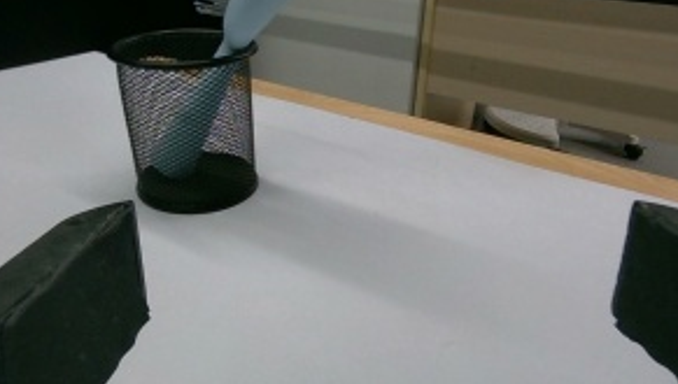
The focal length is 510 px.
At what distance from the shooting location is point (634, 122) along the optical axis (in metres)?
1.30

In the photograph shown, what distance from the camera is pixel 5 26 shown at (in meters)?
1.33

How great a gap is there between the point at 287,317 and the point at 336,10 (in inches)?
57.86

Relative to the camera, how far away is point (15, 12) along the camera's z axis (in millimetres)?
1340

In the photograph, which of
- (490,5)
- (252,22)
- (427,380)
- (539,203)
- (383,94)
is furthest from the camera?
(383,94)

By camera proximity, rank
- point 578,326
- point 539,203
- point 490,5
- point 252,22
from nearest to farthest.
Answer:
point 578,326
point 252,22
point 539,203
point 490,5

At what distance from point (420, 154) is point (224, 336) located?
0.24 m

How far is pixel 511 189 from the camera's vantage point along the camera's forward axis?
0.37 m

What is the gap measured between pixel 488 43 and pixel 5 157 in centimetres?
128.5

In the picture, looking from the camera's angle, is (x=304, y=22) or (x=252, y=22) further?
(x=304, y=22)

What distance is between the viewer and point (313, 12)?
63.59 inches

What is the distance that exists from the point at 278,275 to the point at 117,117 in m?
0.28

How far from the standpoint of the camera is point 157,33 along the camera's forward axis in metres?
0.34

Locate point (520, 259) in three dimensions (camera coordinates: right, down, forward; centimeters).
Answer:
(10.4, 3.9, 29.1)

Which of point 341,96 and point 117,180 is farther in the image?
point 341,96

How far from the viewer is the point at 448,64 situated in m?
1.50

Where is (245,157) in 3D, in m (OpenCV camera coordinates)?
(-0.061, -0.023, 0.330)

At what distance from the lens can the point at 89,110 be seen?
18.71 inches

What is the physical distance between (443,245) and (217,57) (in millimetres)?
169

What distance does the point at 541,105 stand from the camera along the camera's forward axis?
141.5 cm

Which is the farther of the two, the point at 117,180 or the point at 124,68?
the point at 117,180

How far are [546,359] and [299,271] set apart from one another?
0.13 meters

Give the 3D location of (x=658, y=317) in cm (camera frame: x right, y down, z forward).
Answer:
(5.3, 2.1, 8.5)
